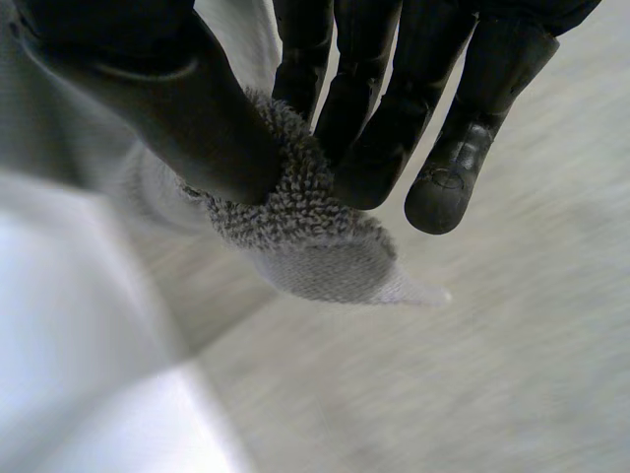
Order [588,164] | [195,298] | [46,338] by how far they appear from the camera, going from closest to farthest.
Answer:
[46,338] → [588,164] → [195,298]

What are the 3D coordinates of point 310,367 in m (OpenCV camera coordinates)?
(-0.001, 0.188, 0.544)

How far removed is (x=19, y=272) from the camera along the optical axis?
40.8cm

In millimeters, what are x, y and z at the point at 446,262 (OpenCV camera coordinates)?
(177, 39, 509)

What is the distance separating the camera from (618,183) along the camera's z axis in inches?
18.24

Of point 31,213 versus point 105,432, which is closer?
point 105,432

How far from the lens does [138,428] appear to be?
410 millimetres

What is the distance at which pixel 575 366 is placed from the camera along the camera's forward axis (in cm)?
45.8

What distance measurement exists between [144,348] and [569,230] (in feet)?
1.819

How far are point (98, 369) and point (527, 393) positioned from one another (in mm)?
499

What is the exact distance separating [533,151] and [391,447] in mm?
426

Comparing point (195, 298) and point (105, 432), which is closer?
point (105, 432)

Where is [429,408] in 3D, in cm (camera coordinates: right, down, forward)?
(15.2, 22.6, 49.8)

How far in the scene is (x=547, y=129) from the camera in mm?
490

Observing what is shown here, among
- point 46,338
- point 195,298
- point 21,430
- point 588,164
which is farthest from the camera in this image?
point 195,298

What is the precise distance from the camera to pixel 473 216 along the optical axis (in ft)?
1.657

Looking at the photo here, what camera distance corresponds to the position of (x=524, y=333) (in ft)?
1.562

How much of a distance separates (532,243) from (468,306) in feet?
0.366

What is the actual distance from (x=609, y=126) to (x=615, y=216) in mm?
111

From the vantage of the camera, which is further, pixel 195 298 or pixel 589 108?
pixel 195 298

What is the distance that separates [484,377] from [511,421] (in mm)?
58

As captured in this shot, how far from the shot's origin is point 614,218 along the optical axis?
1.512ft

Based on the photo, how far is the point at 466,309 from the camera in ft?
1.630
